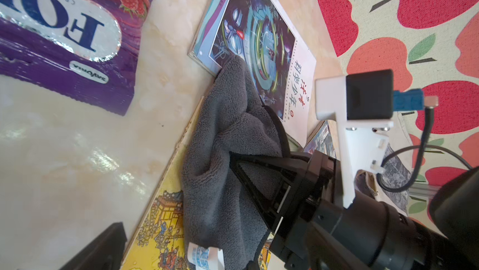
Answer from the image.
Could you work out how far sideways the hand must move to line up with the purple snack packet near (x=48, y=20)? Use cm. Left: 9.8 centimetres
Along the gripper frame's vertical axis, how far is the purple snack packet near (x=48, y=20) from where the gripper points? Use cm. Up: 9.0 centimetres
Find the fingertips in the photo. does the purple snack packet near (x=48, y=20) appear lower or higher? Higher
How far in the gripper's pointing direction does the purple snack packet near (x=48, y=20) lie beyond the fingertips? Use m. 0.062 metres
